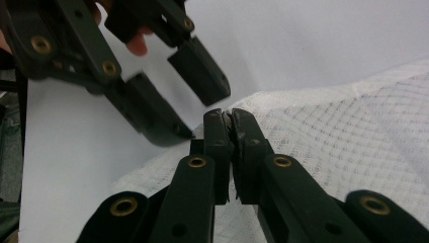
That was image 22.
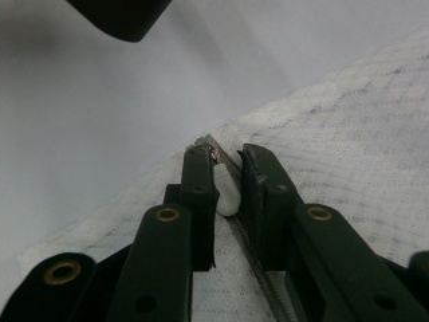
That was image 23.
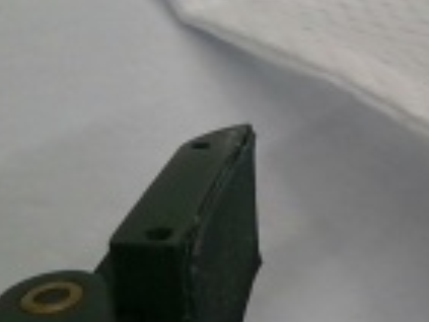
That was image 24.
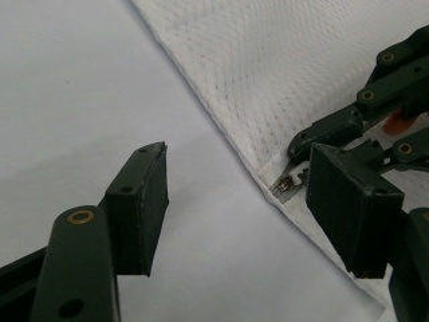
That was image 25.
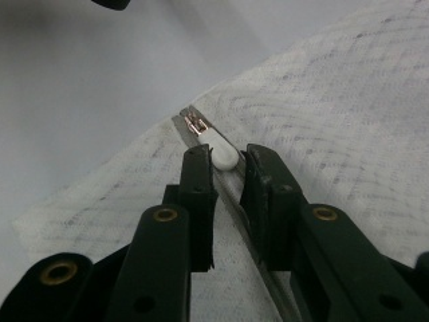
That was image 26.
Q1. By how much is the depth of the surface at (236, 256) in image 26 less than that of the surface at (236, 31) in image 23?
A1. 0.060 m

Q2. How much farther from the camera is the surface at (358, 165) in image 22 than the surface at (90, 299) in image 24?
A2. 0.062 m

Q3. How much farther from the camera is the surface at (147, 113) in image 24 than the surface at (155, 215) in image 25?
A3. 0.063 m

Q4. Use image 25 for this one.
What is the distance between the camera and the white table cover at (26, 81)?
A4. ~0.138 m

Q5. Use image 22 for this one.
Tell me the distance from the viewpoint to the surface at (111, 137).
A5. ~0.177 m

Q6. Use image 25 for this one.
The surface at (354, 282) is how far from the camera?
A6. ~0.155 m

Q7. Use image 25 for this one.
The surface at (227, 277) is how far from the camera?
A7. ~0.135 m

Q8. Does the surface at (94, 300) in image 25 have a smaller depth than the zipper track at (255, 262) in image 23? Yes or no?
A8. yes

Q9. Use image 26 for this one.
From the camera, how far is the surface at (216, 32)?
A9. ~0.148 m

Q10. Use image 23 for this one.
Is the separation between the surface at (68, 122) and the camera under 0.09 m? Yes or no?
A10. no

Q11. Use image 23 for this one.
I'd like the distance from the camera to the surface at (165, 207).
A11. ~0.071 m

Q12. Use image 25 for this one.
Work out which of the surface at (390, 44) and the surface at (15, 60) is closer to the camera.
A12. the surface at (15, 60)

